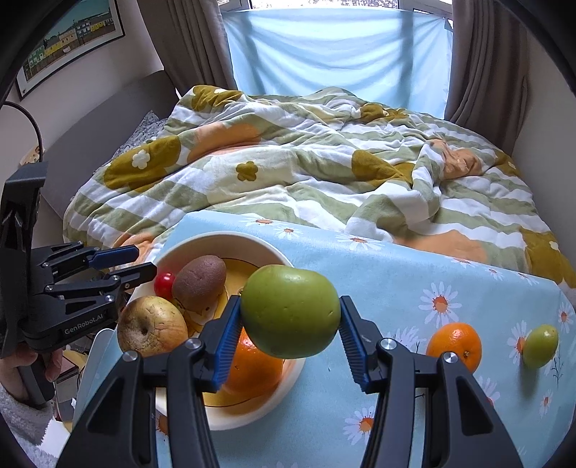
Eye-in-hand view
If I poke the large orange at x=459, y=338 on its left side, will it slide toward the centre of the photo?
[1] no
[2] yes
[1] no
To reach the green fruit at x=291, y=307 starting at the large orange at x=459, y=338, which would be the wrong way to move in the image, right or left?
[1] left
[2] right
[2] right
